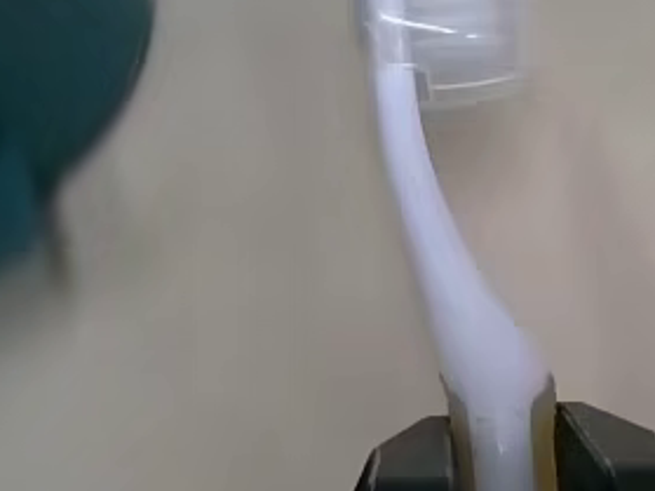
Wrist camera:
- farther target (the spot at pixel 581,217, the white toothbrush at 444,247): The spot at pixel 581,217.
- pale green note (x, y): Not visible.
